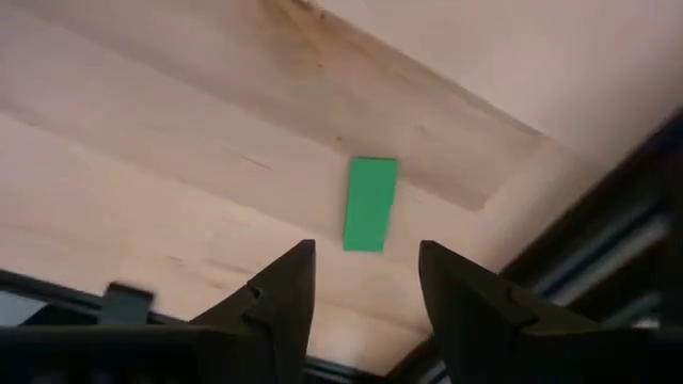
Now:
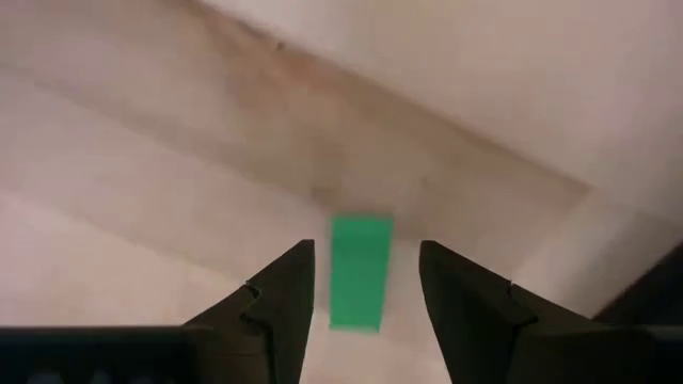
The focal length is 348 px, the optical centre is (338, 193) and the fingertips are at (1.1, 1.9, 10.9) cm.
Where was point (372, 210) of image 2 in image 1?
[383, 154]
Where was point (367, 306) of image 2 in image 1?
[373, 234]
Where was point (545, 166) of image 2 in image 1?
[513, 121]
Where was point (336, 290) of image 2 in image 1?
[350, 221]
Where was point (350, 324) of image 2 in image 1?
[359, 249]
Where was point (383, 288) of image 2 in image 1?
[388, 217]
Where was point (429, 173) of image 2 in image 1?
[427, 124]
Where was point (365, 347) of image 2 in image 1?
[371, 266]
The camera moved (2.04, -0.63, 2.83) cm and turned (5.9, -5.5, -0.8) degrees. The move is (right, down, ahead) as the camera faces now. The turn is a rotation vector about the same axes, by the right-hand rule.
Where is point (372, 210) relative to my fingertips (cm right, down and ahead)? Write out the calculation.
In image 1: (383, 154)
Lens distortion: small
With the camera's turn undone = (383, 154) rotated by (-5.9, 5.5, 0.8) degrees = (417, 191)
Disparity in x = 417 - 372 = 45 px
Pixels from centre = 417 - 338 = 79 px
Depth = (focal length * move right - pixels from centre * move ahead) / disparity = (348 * 2.04 - 79 * 2.83) / 45 = (709.92 - 223.57) / 45 = 486.35 / 45 = 10.8 cm
Right of the camera = (x - centre x) * depth / focal length = (372 - 338) * 10.8 / 348 = 1.1 cm
Down from the camera = (y - centre y) * depth / focal length = (210 - 193) * 10.8 / 348 = 0.5 cm
From the fingertips = (right, down, depth) - fingertips = (1.1, 0.5, 10.8) - (1.1, 1.9, 10.9) = (0.0, -1.4, -0.1) cm
If I closed now, would that point be between the fingertips? maybe
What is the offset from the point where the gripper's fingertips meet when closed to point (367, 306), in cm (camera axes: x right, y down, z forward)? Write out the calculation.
In image 1: (373, 234)
Lens distortion: small
With the camera's turn undone = (373, 234) rotated by (-5.9, 5.5, 0.8) degrees = (407, 273)
Disparity in x = 407 - 367 = 40 px
Pixels from centre = 407 - 338 = 69 px
Depth = (focal length * move right - pixels from centre * move ahead) / disparity = (348 * 2.04 - 69 * 2.83) / 40 = (709.92 - 195.27) / 40 = 514.65 / 40 = 12.9 cm
Right of the camera = (x - centre x) * depth / focal length = (367 - 338) * 12.9 / 348 = 1.1 cm
Down from the camera = (y - centre y) * depth / focal length = (306 - 193) * 12.9 / 348 = 4.2 cm
From the fingertips = (right, down, depth) - fingertips = (1.1, 4.2, 12.9) - (1.1, 1.9, 10.9) = (0.0, 2.3, 2.0) cm
If I closed now, would that point be between the fingertips? no
